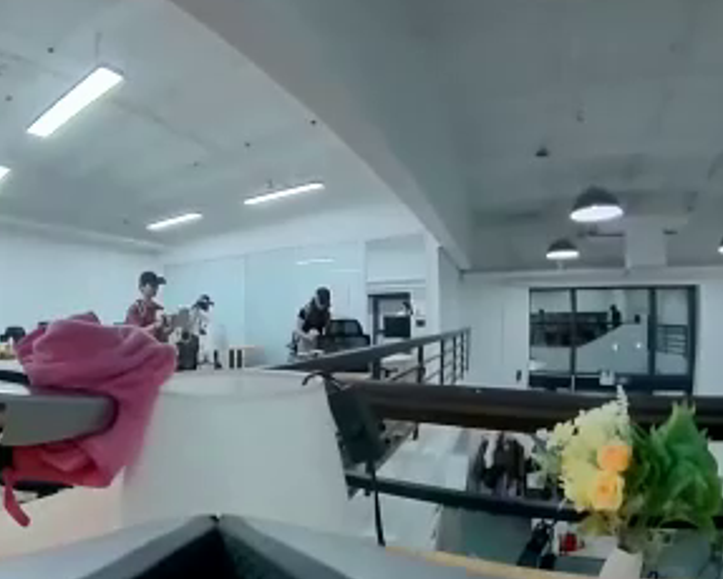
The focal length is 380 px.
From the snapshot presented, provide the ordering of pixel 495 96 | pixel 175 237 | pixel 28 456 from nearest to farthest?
pixel 28 456
pixel 495 96
pixel 175 237

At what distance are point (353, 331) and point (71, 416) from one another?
3.37 metres

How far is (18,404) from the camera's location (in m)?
0.14

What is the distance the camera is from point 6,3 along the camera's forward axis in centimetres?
155.2

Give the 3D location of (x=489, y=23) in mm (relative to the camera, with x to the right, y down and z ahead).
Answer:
(1138, -2069, 2857)

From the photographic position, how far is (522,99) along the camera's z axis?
399.1cm

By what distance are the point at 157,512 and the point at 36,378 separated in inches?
4.75

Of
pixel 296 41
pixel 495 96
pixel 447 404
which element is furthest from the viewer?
pixel 495 96

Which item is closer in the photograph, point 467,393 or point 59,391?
point 59,391

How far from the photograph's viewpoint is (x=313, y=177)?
5.33 m

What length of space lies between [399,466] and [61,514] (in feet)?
7.57

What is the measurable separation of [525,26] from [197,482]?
3795mm

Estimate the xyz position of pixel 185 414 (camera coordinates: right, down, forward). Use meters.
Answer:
(-0.108, 0.080, 0.215)

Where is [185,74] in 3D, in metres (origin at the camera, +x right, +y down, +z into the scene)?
(-1.509, -2.091, 3.082)

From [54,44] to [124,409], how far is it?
3608 mm

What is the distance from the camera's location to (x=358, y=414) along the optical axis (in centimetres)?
28.6

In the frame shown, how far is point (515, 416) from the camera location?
29.75 inches

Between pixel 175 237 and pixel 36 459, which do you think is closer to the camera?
pixel 36 459

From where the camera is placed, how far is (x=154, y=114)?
11.800ft

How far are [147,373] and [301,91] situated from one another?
64.82 inches

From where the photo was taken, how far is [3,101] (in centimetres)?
245.3

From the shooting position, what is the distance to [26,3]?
1645 millimetres

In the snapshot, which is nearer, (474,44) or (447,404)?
(447,404)
